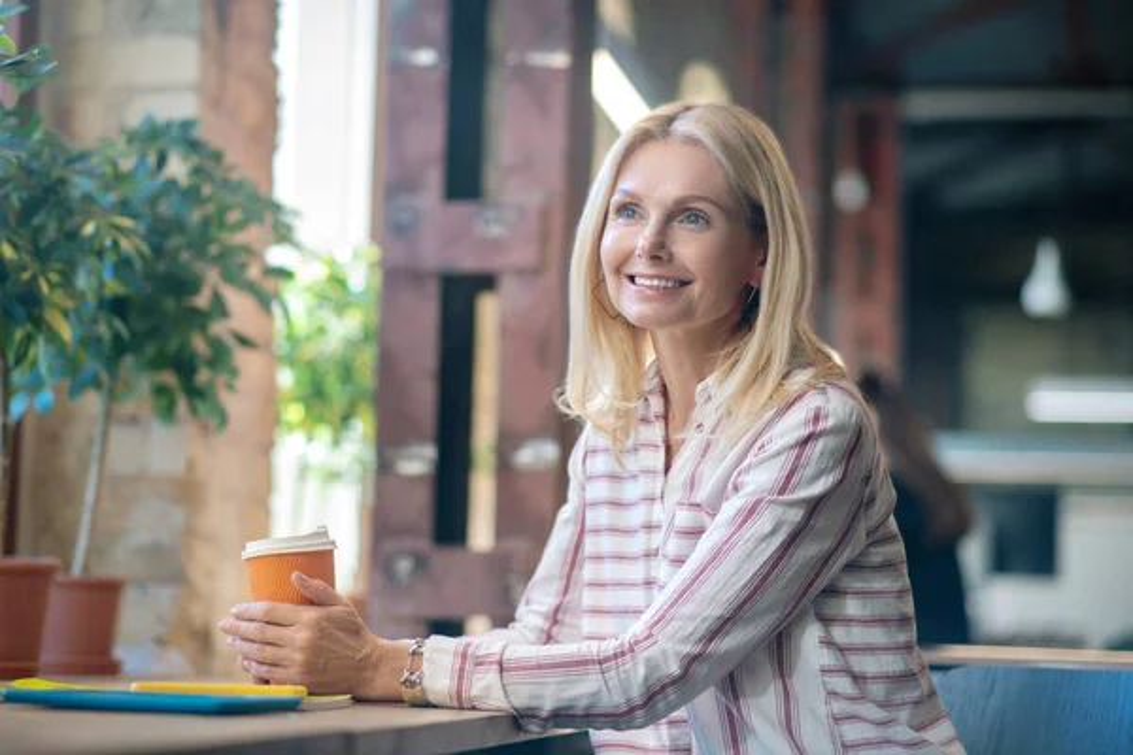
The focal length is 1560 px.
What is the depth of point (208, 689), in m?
1.362
